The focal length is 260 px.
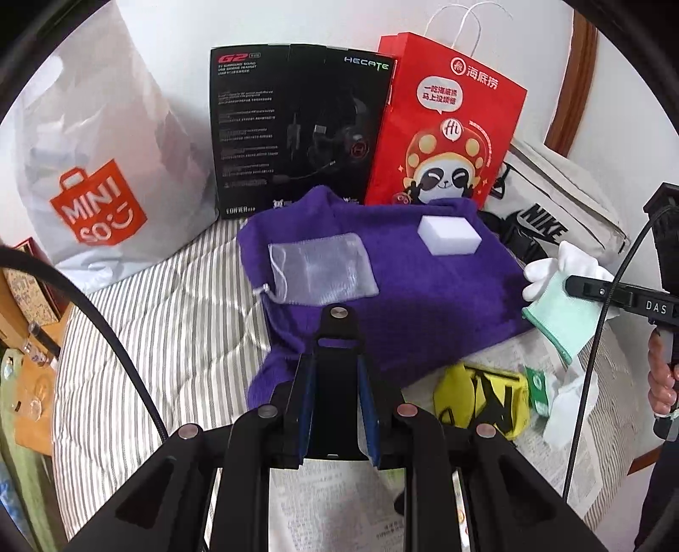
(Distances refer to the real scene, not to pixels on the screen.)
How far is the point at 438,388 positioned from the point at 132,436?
0.898ft

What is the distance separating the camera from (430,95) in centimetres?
24.3

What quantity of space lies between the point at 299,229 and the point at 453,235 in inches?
7.81

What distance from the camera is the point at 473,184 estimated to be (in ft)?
1.18

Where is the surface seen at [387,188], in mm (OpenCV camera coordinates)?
(74, -151, 344)

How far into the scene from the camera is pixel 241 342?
224 millimetres

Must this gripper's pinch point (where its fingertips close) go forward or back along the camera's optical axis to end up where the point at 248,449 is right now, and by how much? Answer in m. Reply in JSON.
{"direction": "back", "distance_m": 0.070}

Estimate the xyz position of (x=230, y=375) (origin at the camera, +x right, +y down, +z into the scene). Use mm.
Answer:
(-89, 69, 202)

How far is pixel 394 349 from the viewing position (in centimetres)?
23.2

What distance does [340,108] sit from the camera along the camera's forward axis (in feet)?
0.81

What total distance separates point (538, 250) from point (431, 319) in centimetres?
28.7

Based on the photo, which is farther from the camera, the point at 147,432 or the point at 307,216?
the point at 307,216

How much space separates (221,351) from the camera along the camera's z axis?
0.706 ft

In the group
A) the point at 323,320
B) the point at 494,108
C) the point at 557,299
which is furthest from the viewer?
the point at 494,108

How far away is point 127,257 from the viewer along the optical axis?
0.23 metres

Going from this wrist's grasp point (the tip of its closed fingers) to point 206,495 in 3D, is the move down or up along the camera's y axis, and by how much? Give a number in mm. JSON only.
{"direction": "down", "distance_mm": 24}

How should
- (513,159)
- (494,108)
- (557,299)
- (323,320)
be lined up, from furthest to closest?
(513,159), (494,108), (557,299), (323,320)

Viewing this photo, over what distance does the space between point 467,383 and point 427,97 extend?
1.078ft

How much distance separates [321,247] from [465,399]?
0.21 m

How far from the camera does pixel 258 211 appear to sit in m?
0.33

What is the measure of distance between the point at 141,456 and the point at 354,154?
1.313 feet

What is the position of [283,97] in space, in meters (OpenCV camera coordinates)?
(-0.057, -0.215, 0.222)

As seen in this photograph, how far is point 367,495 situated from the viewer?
0.15 m

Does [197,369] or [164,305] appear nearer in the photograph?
[197,369]

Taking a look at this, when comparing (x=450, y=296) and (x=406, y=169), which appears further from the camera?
(x=406, y=169)

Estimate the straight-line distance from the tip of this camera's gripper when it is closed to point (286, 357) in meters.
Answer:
0.06

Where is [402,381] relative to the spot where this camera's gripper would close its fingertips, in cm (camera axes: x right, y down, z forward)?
(5.6, 3.6, 7.1)
